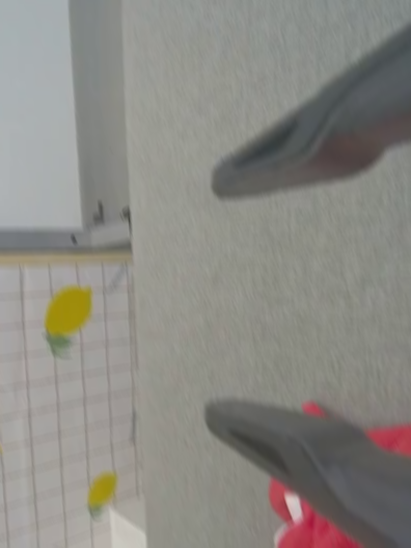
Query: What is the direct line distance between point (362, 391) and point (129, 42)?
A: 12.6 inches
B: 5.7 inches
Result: A
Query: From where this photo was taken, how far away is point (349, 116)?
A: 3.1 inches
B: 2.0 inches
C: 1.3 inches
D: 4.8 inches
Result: A
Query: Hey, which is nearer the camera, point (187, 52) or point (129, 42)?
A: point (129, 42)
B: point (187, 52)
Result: B
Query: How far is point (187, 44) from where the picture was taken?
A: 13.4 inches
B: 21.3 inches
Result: A
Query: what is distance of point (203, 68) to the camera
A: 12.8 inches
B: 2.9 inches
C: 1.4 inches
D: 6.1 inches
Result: A
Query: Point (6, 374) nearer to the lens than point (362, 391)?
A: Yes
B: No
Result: B
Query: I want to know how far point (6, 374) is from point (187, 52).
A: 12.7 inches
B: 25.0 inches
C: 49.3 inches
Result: B
